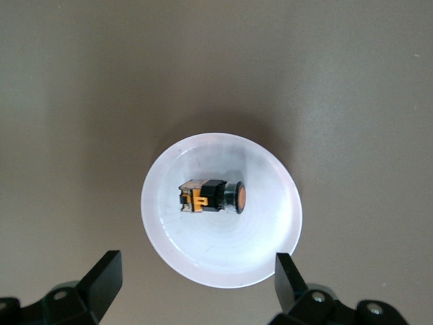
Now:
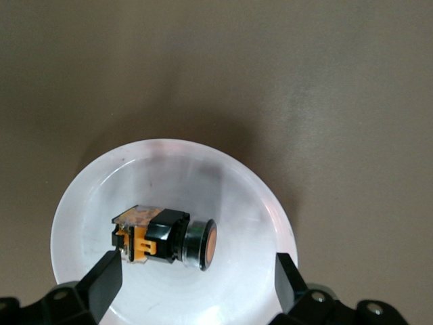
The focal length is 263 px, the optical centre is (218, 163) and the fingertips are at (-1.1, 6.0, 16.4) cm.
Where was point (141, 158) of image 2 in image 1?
[191, 148]
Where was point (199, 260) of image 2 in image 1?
[235, 206]
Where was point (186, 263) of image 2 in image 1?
[227, 210]
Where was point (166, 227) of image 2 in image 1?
[212, 188]
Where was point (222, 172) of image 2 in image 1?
[245, 151]
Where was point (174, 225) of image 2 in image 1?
[216, 187]
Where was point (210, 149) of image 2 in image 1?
[236, 137]
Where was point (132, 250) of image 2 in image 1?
[192, 204]
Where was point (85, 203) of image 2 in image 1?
[159, 182]
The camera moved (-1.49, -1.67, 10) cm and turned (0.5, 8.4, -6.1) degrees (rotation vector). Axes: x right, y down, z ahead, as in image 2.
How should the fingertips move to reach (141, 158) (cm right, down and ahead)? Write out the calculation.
In image 1: (191, 148)
Lens distortion: small
Without the rotation = (191, 148) rotated by (-0.5, -8.4, 6.1) degrees = (153, 145)
Parallax in y = 145 − 158 = -13 px
Pixels from centre = 145 − 163 = -18 px
Depth = (focal length × move down − pixels from centre × move ahead) / parallax = (263 × (-1.67) − (-18) × 10) / (-13) = (-439.21 − (-180)) / (-13) = -259.21 / (-13) = 19.9 cm
Right of the camera = (x − centre x) × depth / focal length = (141 − 218) × 19.9 / 263 = -5.8 cm
Down from the camera = (y − centre y) × depth / focal length = (158 − 163) × 19.9 / 263 = -0.4 cm
Offset = (right, down, depth) − fingertips = (-5.8, -0.4, 19.9) − (-1.1, 6.0, 16.4) = (-4.7, -6.4, 3.5) cm
Would closing now pinch that exact spot? no
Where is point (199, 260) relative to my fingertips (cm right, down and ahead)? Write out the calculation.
In image 1: (235, 206)
Lens distortion: small
Without the rotation = (235, 206) rotated by (-0.5, -8.4, 6.1) degrees = (192, 208)
Parallax in y = 208 − 260 = -52 px
Pixels from centre = 208 − 163 = 45 px
Depth = (focal length × move down − pixels from centre × move ahead) / parallax = (263 × (-1.67) − 45 × 10) / (-52) = (-439.21 − 450) / (-52) = -889.21 / (-52) = 17.1 cm
Right of the camera = (x − centre x) × depth / focal length = (199 − 218) × 17.1 / 263 = -1.2 cm
Down from the camera = (y − centre y) × depth / focal length = (260 − 163) × 17.1 / 263 = 6.3 cm
Offset = (right, down, depth) − fingertips = (-1.2, 6.3, 17.1) − (-1.1, 6.0, 16.4) = (-0.1, 0.3, 0.7) cm
Would closing now pinch that exact spot? maybe
